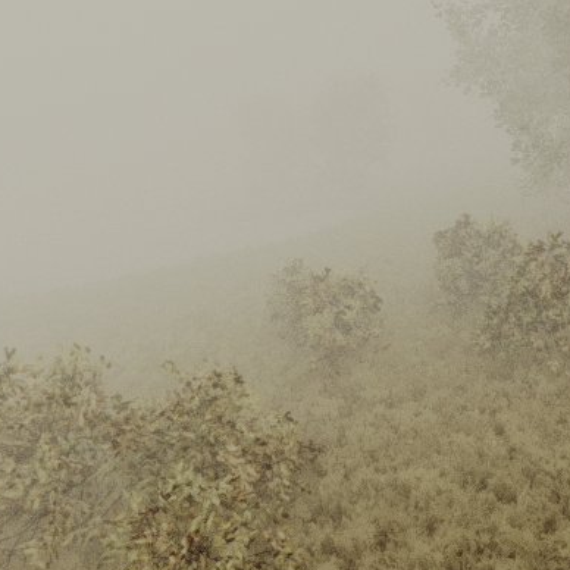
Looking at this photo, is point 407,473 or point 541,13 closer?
point 407,473

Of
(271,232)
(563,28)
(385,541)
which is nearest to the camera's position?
(385,541)

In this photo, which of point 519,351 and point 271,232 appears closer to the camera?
point 519,351

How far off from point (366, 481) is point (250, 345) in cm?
740

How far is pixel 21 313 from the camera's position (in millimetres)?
24495

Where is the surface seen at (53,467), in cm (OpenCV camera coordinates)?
(-308, 248, 718)

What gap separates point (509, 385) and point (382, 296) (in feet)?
21.8

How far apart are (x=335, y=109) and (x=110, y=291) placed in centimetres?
2424

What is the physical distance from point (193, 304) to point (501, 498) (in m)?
14.5

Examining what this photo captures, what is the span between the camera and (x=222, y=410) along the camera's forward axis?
773cm

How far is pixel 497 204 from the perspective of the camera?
27838mm

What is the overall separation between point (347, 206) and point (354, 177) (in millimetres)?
2845

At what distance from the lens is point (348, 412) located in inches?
409

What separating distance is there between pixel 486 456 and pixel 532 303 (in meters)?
3.61

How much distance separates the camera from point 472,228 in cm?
1294

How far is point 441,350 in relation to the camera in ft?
37.6

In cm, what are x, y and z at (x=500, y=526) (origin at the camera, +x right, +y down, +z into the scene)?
(298, 331, 629)

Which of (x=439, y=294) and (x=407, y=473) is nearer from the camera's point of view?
(x=407, y=473)

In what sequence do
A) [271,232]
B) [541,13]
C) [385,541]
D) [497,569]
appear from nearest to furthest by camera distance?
[497,569] → [385,541] → [541,13] → [271,232]
